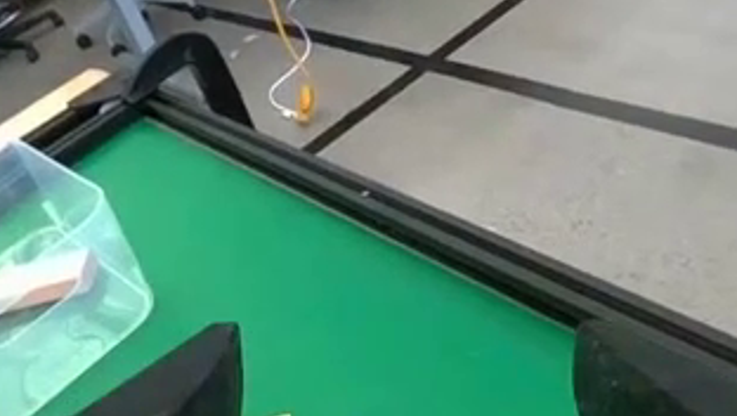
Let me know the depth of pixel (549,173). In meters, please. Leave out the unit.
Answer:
1.74
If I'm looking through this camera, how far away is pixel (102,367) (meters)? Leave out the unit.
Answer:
0.43
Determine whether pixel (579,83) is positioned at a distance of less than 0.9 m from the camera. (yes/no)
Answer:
no
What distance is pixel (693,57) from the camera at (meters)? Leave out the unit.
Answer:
1.93
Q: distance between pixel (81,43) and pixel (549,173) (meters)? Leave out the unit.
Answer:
2.47
